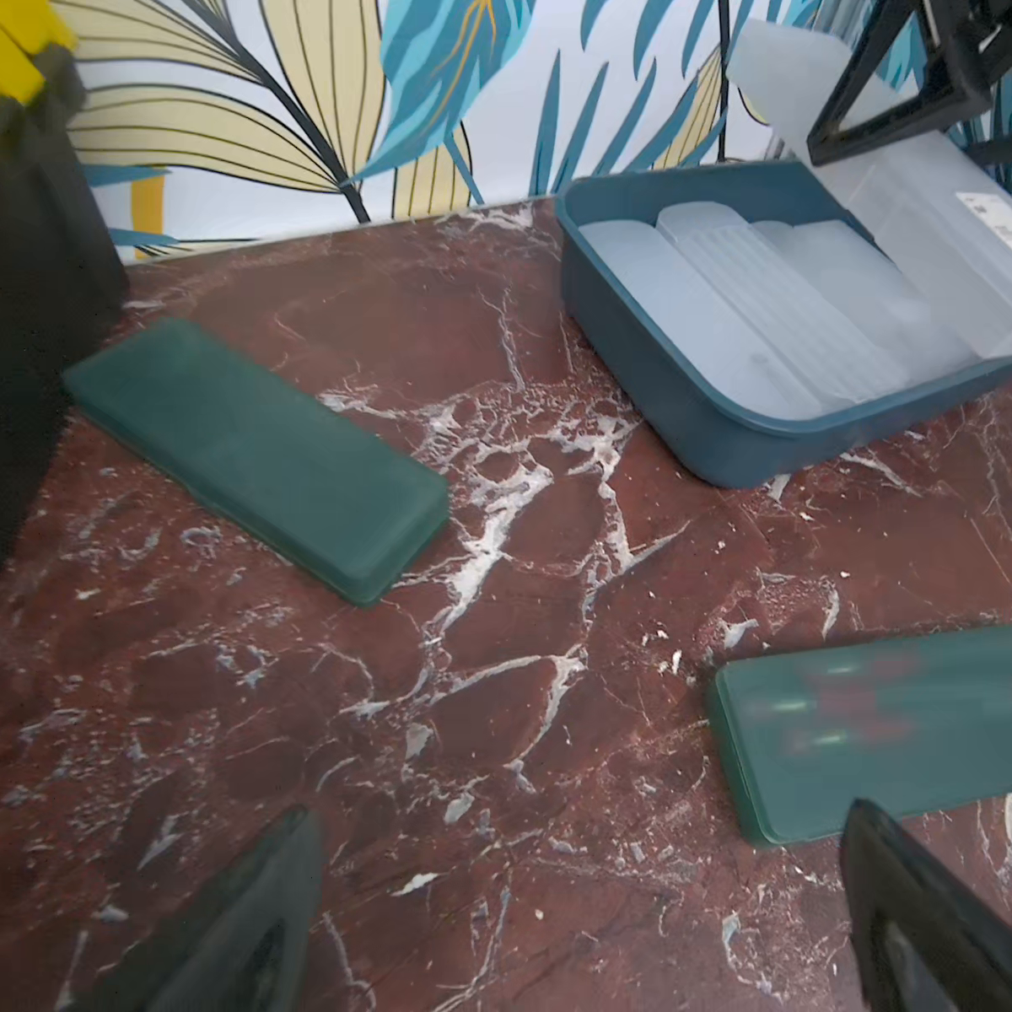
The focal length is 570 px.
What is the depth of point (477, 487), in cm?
32.5
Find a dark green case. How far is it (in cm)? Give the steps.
Location: (271, 461)
Opposite edges: (107, 350), (418, 553)
Span in the image = sqrt((418 - 107)^2 + (553 - 350)^2) = 371 px
Actual span ≈ 19.9 cm
Depth = focal length * actual span / span in the image = 570 * 19.9 / 371 = 30.6 cm
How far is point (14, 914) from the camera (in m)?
0.19
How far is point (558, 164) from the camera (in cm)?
56.4
